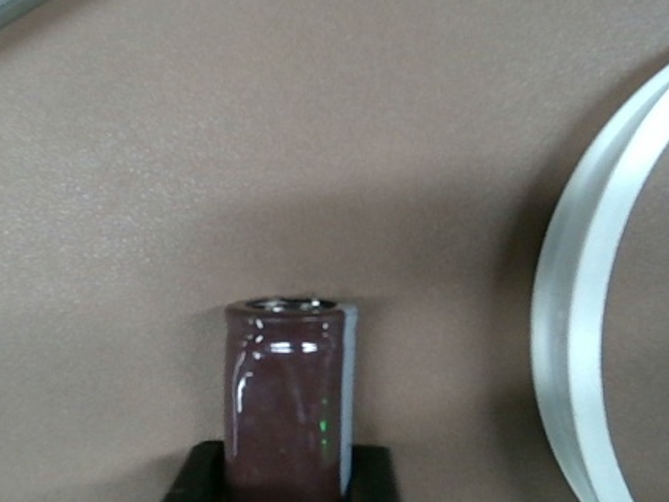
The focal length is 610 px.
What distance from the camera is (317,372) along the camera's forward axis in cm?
13.3

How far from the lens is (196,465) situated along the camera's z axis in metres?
0.146

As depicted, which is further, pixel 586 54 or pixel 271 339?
pixel 586 54

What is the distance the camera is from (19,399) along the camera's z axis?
154 millimetres

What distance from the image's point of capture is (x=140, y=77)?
151 millimetres

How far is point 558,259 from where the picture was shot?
0.142 metres

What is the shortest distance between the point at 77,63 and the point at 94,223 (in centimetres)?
4.0

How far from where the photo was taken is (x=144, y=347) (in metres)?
0.154

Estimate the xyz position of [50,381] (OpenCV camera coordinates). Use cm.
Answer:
(-7.3, 3.4, 15.4)

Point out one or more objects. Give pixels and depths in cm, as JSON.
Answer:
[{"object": "capacitor", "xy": [289, 438], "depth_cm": 13.2}]

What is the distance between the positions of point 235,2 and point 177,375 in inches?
3.72

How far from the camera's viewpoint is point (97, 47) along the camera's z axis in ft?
0.494

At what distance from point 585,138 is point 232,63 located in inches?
3.55

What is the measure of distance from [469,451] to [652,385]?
5.1 cm

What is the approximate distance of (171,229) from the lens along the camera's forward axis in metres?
0.153

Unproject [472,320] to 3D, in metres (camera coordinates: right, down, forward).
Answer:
(0.035, 0.018, 0.156)
